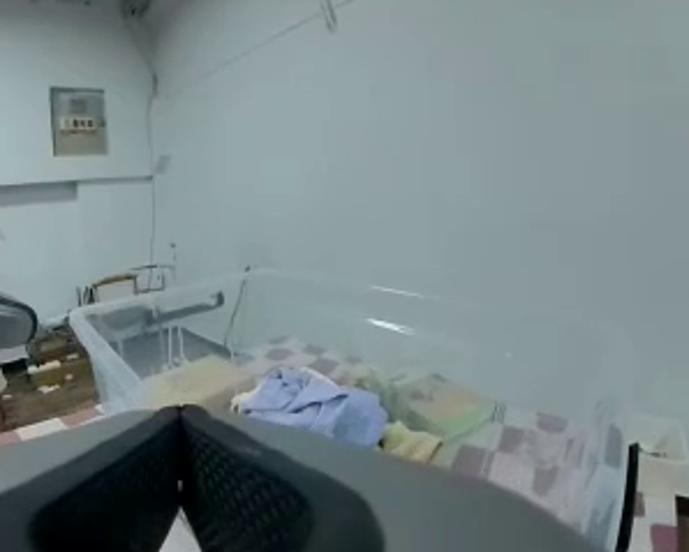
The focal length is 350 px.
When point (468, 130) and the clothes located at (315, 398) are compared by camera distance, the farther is point (468, 130).
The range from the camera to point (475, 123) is 4.6 feet.
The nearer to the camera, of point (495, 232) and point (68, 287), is point (495, 232).
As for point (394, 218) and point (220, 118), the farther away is point (220, 118).
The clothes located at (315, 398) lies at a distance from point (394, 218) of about 4.3 feet.
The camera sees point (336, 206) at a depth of 5.9 feet.
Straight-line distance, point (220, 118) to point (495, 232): 5.6 feet.
